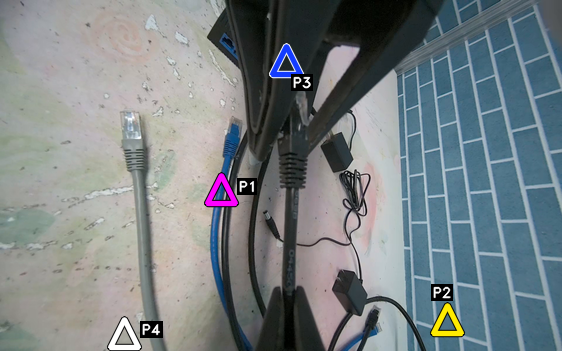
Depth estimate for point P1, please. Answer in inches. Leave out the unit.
7.5
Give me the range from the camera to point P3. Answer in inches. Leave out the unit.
2.5
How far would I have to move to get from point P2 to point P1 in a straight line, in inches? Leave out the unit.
21.2
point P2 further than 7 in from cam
yes
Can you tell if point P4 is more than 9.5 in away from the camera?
no
